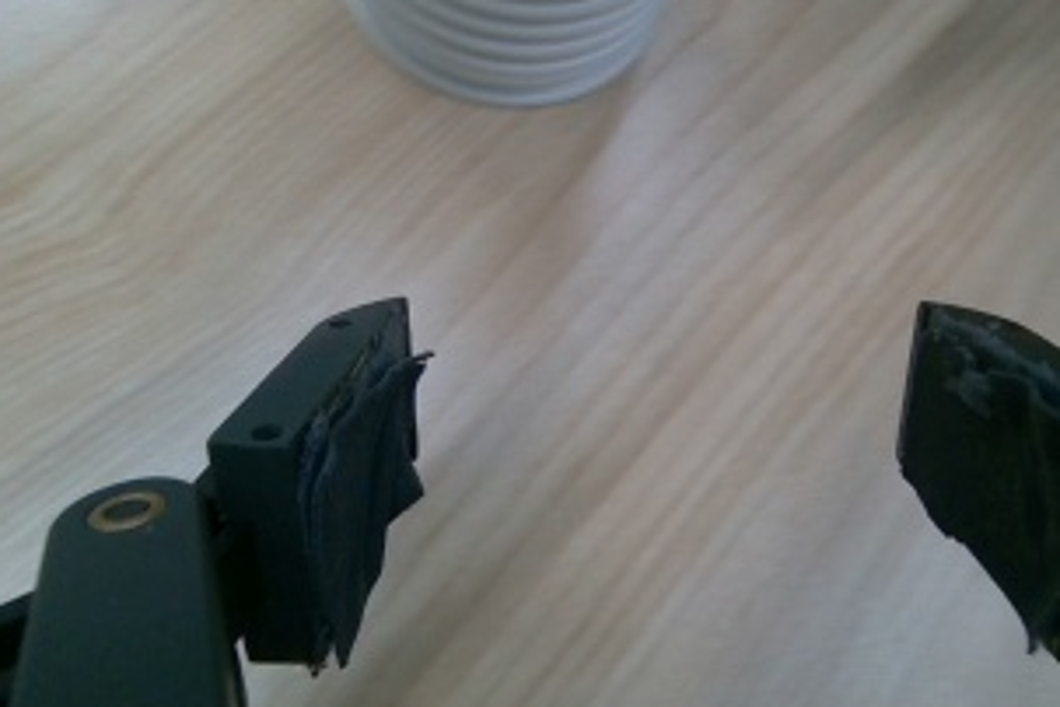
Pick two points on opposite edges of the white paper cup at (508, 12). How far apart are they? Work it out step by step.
True size ≈ 6.4 cm
Opposite edges: (355, 12), (659, 12)
Apparent size = 659 - 355 = 304 px
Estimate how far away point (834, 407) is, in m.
0.153
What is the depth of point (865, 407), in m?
0.154
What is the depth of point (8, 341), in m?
0.131
